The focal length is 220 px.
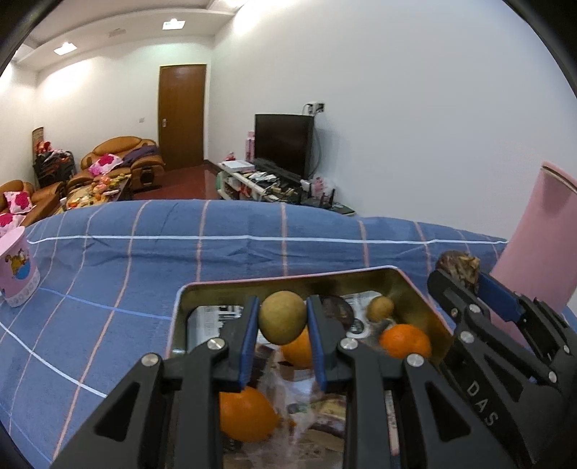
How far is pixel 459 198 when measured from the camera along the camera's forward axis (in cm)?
74.0

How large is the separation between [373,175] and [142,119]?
385.8 centimetres

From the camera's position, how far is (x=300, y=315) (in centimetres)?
10.7

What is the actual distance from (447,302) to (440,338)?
68 millimetres

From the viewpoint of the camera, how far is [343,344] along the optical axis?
77 mm

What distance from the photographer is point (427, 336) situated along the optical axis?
138 millimetres

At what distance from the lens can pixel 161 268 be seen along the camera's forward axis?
0.692 ft

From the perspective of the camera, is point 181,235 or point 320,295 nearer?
point 320,295

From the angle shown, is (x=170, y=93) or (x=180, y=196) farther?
(x=170, y=93)

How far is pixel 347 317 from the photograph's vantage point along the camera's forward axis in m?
0.173

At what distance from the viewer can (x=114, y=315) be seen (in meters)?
0.167

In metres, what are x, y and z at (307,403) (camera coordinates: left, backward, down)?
(-0.018, -0.128, 0.111)

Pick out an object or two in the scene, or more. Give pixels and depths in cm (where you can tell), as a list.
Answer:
- small tan fruit [381, 308]: 18.4 cm
- blue checked cloth [216, 260]: 21.6 cm
- tan round fruit [282, 318]: 10.3 cm
- dark fruit [337, 310]: 17.5 cm
- small pink cup [18, 271]
- metal tray [426, 299]

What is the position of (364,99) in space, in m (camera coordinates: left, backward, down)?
(-0.479, -1.010, -0.853)

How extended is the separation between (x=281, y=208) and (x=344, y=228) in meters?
0.075

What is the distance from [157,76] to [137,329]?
438.9cm

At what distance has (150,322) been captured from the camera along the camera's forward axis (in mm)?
172

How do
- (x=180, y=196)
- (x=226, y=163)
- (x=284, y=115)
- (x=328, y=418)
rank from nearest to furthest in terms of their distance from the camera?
(x=328, y=418), (x=284, y=115), (x=226, y=163), (x=180, y=196)
